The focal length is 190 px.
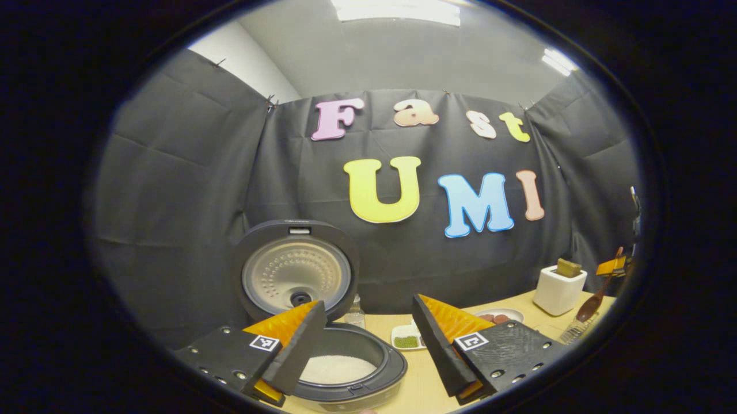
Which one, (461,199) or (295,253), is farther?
(461,199)

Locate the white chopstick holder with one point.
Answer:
(558, 290)

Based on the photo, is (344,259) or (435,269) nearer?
(344,259)

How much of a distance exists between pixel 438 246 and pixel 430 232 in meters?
0.08

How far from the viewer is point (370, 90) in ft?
3.34

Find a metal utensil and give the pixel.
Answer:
[573, 331]

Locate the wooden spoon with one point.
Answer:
[589,307]

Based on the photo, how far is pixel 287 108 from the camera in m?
1.01

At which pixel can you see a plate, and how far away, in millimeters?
(500, 315), 454 millimeters

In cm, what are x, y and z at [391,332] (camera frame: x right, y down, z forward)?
(8.0, 51.2, 54.3)

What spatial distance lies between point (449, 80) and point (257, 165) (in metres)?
2.53

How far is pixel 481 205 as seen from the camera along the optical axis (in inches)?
30.74

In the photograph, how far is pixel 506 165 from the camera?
79.5 cm

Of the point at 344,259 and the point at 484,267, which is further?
the point at 484,267

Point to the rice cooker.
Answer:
[345, 376]

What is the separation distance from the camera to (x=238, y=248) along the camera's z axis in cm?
24.2

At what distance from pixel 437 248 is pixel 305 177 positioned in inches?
29.18

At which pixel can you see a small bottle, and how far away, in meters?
(354, 313), 0.495 meters

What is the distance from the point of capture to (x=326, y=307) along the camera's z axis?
0.37 m

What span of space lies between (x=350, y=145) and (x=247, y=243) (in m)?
0.82

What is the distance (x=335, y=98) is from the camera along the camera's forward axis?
1.02 metres

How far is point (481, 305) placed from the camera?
2.263 ft

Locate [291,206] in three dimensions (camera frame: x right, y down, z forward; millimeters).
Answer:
(-379, -28, 827)
